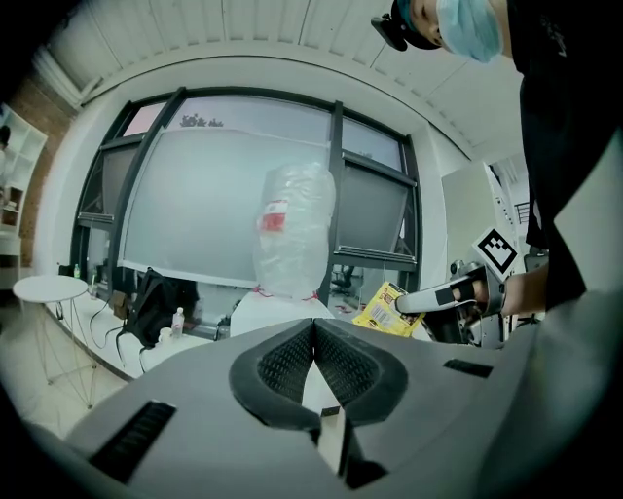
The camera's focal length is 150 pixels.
Q1. In the real world, how wide is the large plastic-wrapped bottle at (x=290, y=255), in cm?
A1. Best guess: 22.9 cm.

Q2. In this picture, how far from the camera is the large plastic-wrapped bottle at (x=290, y=255), in cm?
A2. Roughly 41.6 cm from the viewpoint.

